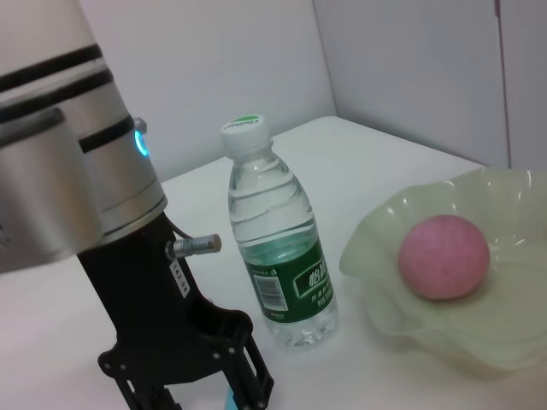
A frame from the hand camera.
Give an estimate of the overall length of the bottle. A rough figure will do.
18 centimeters
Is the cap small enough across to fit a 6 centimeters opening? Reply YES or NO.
YES
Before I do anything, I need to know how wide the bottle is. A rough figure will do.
6 centimeters
